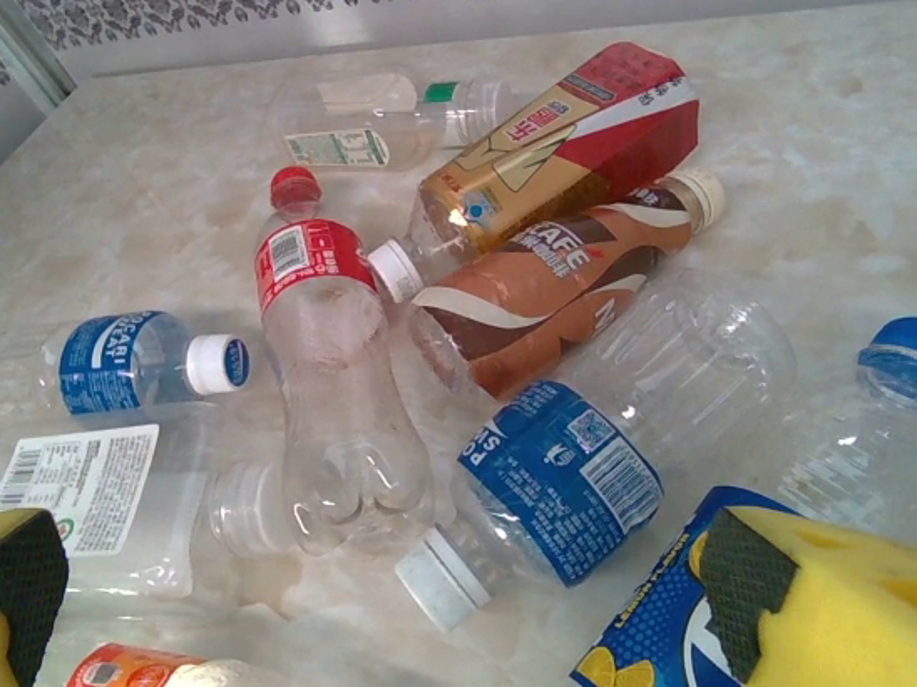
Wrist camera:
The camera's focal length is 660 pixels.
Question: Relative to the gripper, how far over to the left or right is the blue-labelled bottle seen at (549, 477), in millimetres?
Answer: right 55 mm

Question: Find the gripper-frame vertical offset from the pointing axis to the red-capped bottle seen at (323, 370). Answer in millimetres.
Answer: down 87 mm

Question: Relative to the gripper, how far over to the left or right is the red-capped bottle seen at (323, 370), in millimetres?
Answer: left 26 mm

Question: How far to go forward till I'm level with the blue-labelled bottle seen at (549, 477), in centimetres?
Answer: 10.0 cm

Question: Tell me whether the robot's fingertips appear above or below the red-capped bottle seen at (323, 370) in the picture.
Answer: below

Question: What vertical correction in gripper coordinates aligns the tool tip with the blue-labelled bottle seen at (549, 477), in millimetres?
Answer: down 77 mm

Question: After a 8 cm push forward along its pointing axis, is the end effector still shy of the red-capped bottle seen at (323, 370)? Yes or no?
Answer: yes

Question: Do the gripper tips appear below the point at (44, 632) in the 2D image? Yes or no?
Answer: no

